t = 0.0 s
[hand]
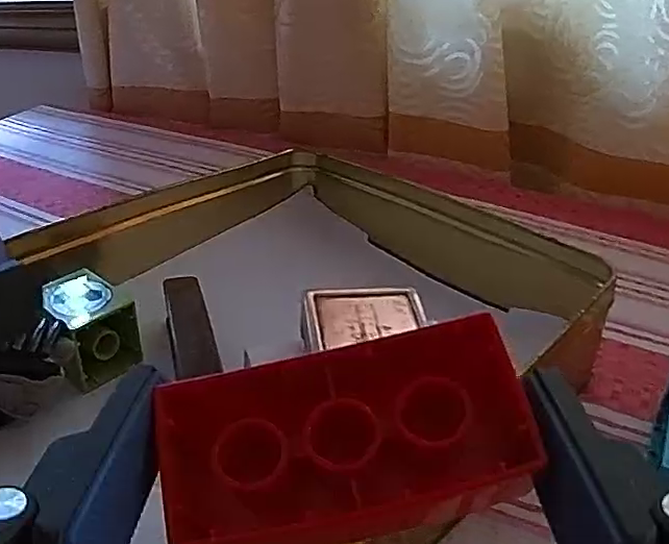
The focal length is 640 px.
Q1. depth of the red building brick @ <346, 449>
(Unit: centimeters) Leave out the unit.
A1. 10.6

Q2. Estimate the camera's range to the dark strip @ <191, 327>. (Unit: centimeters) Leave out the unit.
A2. 24.4

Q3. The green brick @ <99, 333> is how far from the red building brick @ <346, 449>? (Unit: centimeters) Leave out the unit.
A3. 16.3

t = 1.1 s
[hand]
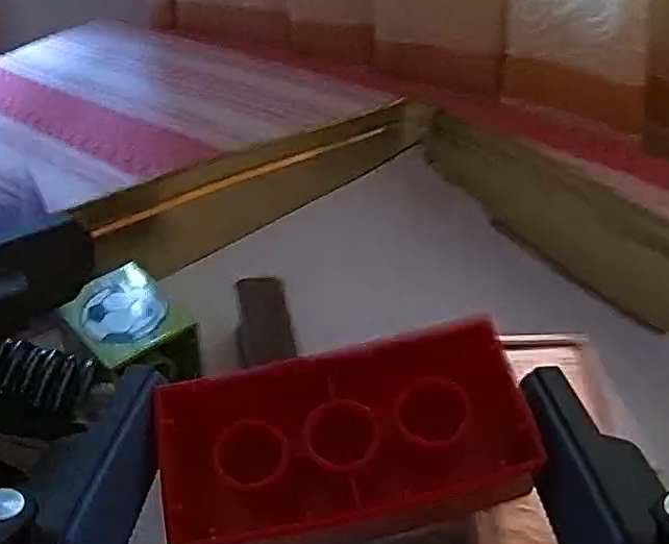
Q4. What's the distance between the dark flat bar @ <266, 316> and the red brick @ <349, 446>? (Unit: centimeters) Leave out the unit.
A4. 9.6

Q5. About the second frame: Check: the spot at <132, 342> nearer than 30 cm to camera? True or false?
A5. True

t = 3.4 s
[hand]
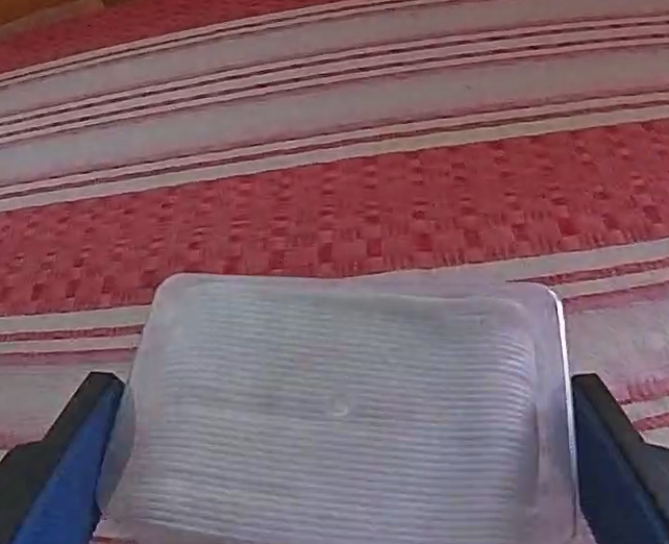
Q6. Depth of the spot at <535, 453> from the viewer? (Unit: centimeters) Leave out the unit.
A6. 9.8

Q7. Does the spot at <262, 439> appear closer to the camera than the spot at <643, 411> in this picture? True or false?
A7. True

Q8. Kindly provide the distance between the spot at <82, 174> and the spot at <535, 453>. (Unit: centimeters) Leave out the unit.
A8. 19.9

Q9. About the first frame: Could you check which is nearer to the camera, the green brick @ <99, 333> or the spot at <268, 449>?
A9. spot at <268, 449>

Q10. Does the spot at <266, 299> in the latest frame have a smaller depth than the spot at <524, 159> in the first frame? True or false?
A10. True

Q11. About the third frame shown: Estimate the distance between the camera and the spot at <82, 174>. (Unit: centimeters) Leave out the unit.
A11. 23.3

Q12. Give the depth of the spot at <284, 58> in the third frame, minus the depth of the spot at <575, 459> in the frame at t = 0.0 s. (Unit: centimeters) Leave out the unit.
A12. 17.0

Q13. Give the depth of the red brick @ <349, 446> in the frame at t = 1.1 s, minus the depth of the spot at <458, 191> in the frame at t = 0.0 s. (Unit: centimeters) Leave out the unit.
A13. -33.4

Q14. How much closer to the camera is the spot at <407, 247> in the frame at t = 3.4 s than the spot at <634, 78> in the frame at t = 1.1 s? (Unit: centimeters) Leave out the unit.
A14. 15.2

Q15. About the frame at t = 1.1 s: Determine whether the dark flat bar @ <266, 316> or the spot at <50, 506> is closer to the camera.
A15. spot at <50, 506>

